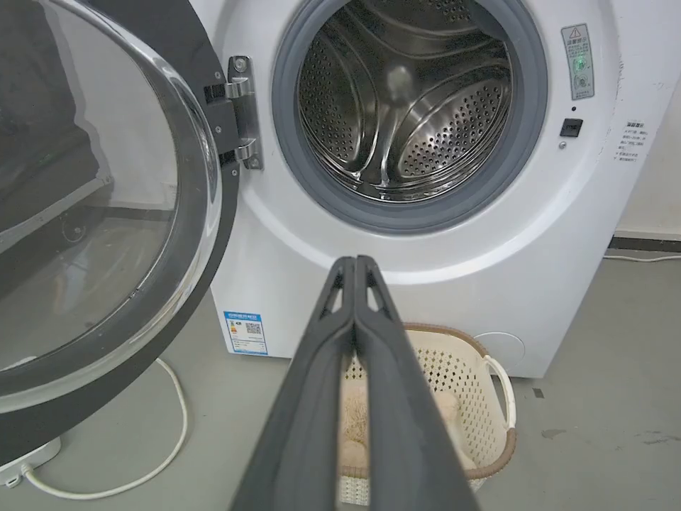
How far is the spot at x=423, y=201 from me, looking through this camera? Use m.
0.516 metres, roughly.
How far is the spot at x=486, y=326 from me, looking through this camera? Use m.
0.574 metres, roughly.
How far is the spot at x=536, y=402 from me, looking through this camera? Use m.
0.631 metres, roughly.
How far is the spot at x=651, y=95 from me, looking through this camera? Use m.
0.352 metres, roughly.
